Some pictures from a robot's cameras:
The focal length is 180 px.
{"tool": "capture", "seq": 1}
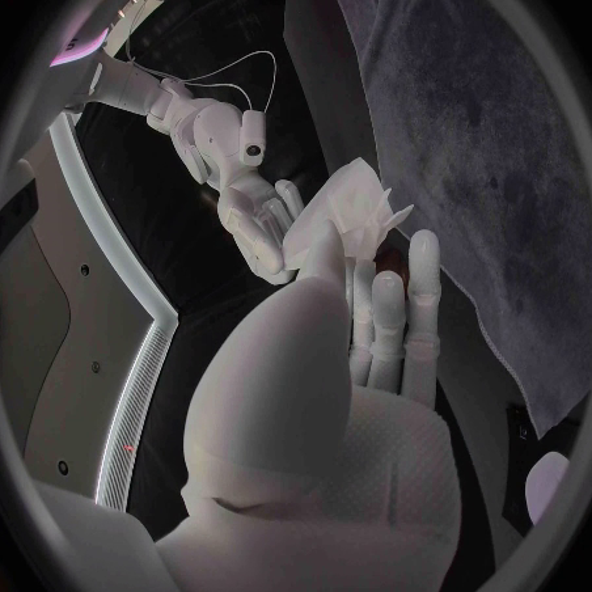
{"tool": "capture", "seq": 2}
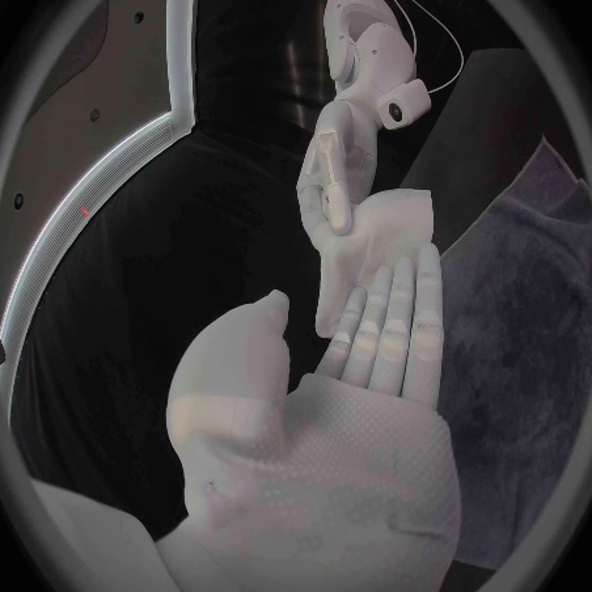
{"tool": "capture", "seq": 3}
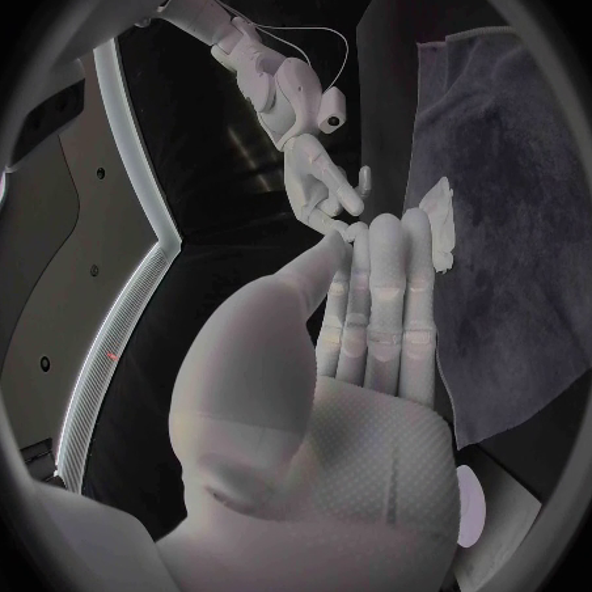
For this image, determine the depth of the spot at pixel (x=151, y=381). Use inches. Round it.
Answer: 31 inches
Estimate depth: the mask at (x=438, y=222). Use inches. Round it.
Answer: 7 inches
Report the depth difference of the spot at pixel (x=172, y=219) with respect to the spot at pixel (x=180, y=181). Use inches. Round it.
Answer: 7 inches
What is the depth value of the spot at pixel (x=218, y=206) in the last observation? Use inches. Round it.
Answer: 48 inches
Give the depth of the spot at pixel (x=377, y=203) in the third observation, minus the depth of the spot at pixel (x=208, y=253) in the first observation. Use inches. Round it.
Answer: -29 inches
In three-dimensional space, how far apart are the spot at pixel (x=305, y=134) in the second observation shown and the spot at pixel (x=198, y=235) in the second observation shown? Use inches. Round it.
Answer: 31 inches
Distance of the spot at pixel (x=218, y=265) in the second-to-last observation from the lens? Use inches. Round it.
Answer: 30 inches
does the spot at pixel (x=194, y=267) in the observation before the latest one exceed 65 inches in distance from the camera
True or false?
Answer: False
